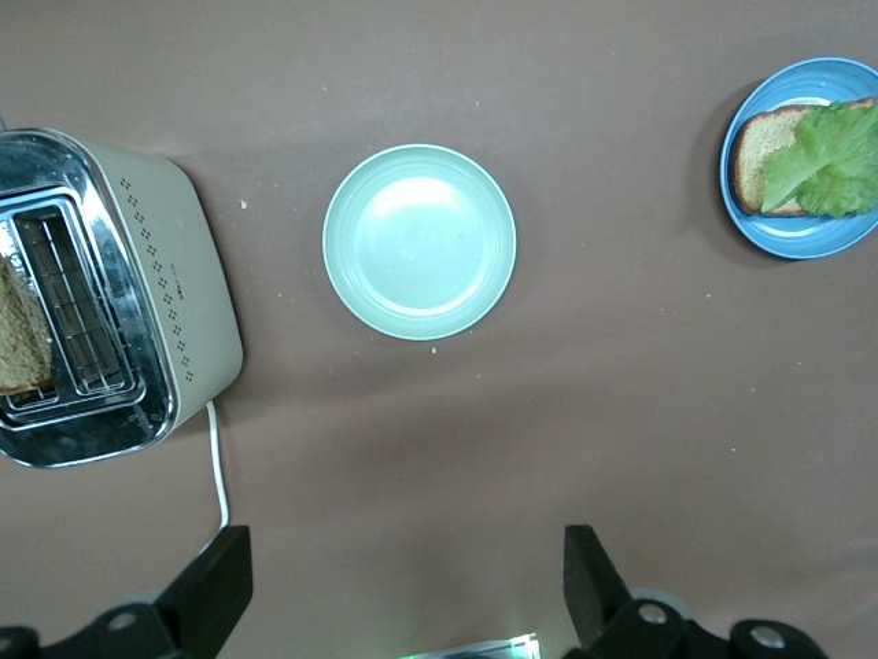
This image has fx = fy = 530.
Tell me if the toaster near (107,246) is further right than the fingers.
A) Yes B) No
B
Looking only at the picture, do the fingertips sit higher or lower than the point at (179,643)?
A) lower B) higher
B
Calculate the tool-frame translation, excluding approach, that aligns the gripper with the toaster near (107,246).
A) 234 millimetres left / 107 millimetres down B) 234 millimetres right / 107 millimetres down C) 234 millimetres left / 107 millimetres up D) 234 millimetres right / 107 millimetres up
C
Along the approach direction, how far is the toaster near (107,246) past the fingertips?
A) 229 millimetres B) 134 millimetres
A
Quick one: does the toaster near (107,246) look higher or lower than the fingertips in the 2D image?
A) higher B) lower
A
